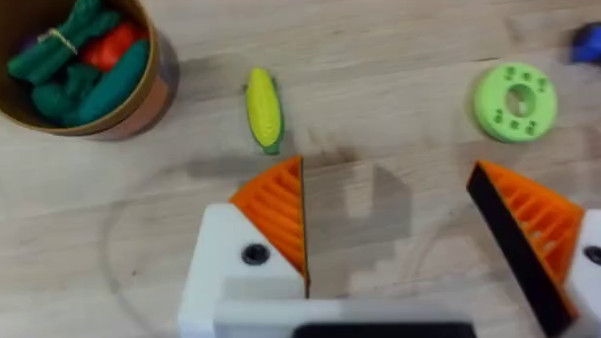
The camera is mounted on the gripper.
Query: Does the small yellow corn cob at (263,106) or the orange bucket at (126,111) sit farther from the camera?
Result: the small yellow corn cob
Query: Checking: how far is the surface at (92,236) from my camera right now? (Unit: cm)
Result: 36.5 centimetres
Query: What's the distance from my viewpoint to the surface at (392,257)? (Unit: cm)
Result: 39.1 centimetres
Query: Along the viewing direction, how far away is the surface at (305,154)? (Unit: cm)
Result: 40.5 centimetres
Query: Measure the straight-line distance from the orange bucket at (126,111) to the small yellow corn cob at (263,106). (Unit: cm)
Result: 12.9 centimetres
